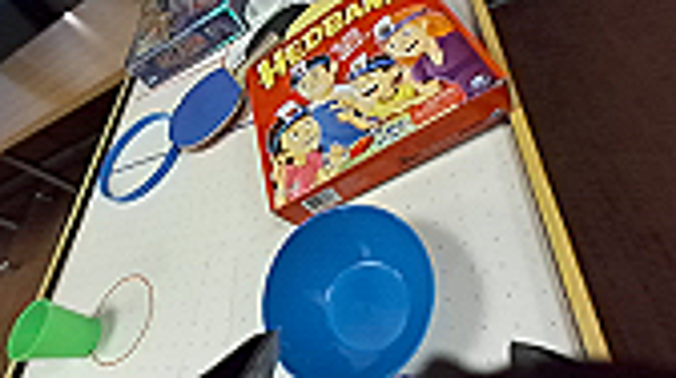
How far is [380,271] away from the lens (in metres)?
0.36

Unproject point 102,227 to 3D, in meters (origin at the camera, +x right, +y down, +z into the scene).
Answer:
(-0.422, 0.069, 0.653)

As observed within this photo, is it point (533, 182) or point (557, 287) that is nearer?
point (557, 287)

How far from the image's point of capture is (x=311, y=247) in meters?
0.36

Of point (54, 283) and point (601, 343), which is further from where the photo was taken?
point (54, 283)

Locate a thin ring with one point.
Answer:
(122,319)

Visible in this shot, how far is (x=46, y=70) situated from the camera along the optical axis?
1.35 m

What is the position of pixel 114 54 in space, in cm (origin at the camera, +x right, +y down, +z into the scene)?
(-66.6, -40.5, 108.7)

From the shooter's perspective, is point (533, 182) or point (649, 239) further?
point (649, 239)

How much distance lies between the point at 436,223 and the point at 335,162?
0.395 ft

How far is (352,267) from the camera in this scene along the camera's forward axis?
0.38 m

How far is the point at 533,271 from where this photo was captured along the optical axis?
0.30m

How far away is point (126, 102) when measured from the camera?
0.90 metres

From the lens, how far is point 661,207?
0.93 metres

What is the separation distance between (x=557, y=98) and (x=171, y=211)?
1.23 m

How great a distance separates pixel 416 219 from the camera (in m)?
0.37

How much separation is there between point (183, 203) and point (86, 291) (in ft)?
0.70

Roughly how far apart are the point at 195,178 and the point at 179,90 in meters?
0.29
